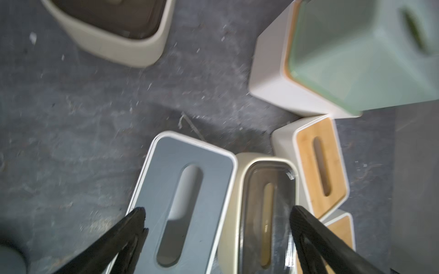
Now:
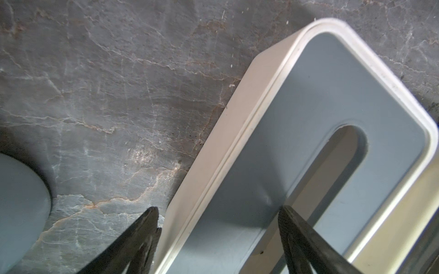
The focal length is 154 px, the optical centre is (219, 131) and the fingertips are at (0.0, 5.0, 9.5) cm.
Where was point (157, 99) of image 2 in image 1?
[99, 176]
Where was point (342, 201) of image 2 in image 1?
[202, 199]
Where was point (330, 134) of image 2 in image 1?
[182, 171]
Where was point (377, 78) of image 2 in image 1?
[194, 144]
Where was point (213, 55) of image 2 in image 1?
[129, 144]
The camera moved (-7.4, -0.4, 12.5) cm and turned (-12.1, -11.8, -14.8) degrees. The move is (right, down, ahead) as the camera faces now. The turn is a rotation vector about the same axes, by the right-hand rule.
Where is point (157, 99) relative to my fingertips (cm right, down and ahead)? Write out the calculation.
Match in image 1: (99, 176)
Lens distortion: small, but non-square pixels can throw off triangulation
Estimated depth ~ 12.2 cm
Right of the camera = (x - centre x) * depth / focal length = (157 - 219) * 12.2 / 154 = -4.9 cm
Down from the camera = (y - centre y) * depth / focal length = (99 - 131) * 12.2 / 154 = -2.5 cm
From the fingertips = (right, down, depth) - fingertips = (-4.9, -2.5, 12.2) - (0.0, 5.0, 9.5) = (-4.9, -7.5, 2.7) cm
Would the fingertips close on that exact spot? no
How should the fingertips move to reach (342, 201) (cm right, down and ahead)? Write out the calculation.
Match in image 1: (202, 199)
Lens distortion: small
Corrected for the turn = (202, 199) rotated by (12.1, 11.8, 14.8) degrees = (222, 161)
Parallax in x = 222 - 342 = -120 px
Pixels from centre = 222 - 219 = 3 px
Depth = (focal length * move right - pixels from centre * move ahead) / parallax = (154 * (-7.4) - 3 * 12.5) / (-120) = (-1139.6 - 37.5) / (-120) = -1177.1 / (-120) = 9.8 cm
Right of the camera ~ 7.9 cm
Down from the camera ~ 4.3 cm
From the fingertips = (right, down, depth) - fingertips = (7.9, 4.3, 9.8) - (0.0, 5.0, 9.5) = (7.9, -0.7, 0.3) cm
Would the fingertips close on that exact spot? no
